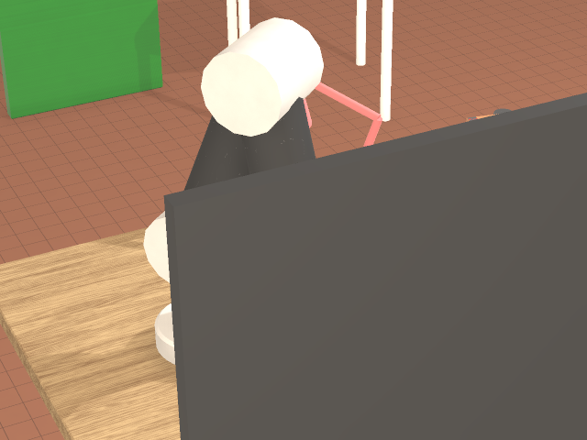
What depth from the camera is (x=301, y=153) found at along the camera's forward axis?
1540 millimetres

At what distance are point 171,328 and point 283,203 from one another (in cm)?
71.4

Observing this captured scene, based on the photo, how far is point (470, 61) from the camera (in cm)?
414.7

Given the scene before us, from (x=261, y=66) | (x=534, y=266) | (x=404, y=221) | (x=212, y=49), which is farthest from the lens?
(x=212, y=49)

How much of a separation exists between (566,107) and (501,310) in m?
0.195

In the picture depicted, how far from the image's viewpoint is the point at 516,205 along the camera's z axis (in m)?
1.193

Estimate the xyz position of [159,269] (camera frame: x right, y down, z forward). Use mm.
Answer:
(-164, 61, 1697)

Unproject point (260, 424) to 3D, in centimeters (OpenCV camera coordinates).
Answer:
(-2.8, 17.4, 117.4)

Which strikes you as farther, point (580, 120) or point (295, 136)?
point (295, 136)

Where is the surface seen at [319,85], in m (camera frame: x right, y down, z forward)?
(0.037, -0.191, 1.971)

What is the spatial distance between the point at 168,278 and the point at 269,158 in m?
0.249

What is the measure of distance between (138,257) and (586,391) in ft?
2.676

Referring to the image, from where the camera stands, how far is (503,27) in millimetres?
4378

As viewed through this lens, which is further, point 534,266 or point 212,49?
point 212,49

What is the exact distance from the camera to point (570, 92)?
395.4 centimetres

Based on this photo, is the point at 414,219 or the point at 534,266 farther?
the point at 534,266

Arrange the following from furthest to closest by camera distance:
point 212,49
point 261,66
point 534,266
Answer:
point 212,49 > point 261,66 > point 534,266

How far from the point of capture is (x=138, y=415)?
1664 mm

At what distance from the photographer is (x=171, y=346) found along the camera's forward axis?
1736mm

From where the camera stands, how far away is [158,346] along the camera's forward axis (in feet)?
5.792

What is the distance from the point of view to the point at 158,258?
1.689 meters

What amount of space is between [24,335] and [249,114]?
49.5cm

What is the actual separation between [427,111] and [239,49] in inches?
94.23
